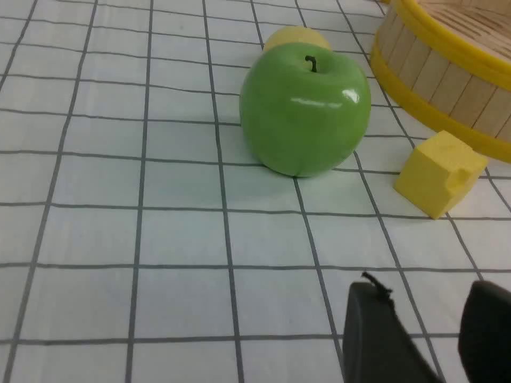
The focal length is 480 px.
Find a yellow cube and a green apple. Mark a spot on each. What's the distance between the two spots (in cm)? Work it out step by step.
Yellow cube: at (444, 166), depth: about 28.2 cm
Green apple: at (304, 96), depth: about 26.5 cm
Offset across the image: about 9.2 cm
Depth offset = 28.2 - 26.5 = 1.7 cm
Distance = sqrt(offset across the image^2 + depth offset^2) = sqrt(9.2^2 + 1.7^2) = 9.4 cm
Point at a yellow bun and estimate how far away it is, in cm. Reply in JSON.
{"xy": [292, 31], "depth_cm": 37.8}
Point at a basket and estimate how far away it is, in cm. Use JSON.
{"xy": [472, 60], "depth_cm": 32.6}
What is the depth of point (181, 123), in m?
0.327
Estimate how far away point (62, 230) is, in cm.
25.0
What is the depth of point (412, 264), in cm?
27.2
